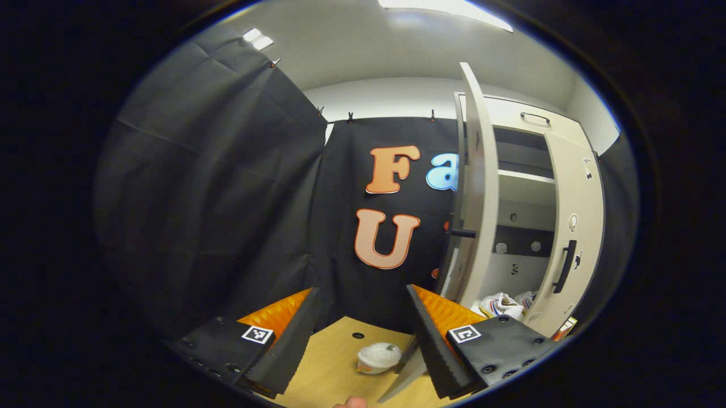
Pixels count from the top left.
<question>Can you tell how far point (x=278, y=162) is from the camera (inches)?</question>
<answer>roughly 28.6 inches</answer>
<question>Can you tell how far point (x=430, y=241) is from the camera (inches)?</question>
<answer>roughly 31.7 inches</answer>
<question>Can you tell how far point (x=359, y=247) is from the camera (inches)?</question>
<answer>roughly 36.3 inches</answer>
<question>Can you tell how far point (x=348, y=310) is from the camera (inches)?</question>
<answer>roughly 35.6 inches</answer>
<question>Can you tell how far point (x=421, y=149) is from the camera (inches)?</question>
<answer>roughly 35.6 inches</answer>
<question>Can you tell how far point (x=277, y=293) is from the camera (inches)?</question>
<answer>roughly 27.6 inches</answer>
